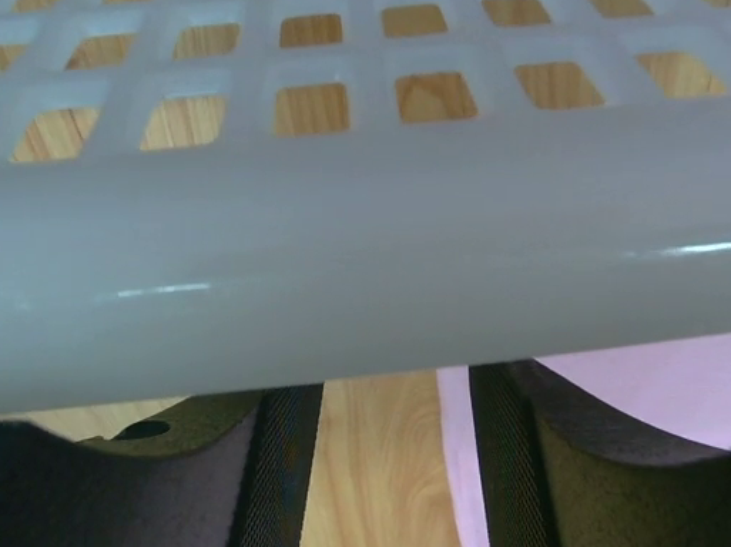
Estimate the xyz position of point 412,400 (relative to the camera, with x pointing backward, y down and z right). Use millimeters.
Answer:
(-198, 45, 17)

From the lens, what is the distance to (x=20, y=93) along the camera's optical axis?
0.280ft

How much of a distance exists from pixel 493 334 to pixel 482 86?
3.6 centimetres

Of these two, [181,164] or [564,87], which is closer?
[181,164]

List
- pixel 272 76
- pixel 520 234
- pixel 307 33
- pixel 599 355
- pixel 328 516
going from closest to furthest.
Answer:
pixel 520 234 → pixel 272 76 → pixel 307 33 → pixel 599 355 → pixel 328 516

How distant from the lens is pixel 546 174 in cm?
6.3

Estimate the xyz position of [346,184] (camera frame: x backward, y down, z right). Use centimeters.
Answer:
(-6.4, -1.0, -0.2)

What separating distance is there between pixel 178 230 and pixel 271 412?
0.04 meters

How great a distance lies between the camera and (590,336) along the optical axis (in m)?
0.07

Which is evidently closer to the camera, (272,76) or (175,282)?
(175,282)

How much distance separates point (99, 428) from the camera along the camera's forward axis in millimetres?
197

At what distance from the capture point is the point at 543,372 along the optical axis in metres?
0.10

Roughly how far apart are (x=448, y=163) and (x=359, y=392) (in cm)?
14.0

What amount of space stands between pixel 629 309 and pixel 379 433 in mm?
154

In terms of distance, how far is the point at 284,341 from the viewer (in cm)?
6.6

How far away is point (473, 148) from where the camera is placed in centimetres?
6.5

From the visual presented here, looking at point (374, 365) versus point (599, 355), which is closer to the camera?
point (374, 365)

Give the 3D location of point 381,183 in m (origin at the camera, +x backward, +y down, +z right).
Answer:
(-0.064, -0.010, 0.002)

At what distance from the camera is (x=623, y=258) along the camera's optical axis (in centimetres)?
6.2

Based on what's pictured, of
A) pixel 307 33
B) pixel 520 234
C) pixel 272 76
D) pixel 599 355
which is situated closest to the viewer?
pixel 520 234

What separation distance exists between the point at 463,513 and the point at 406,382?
0.281 ft

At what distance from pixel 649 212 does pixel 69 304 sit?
0.07 meters

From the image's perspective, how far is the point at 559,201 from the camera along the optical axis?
0.06 m
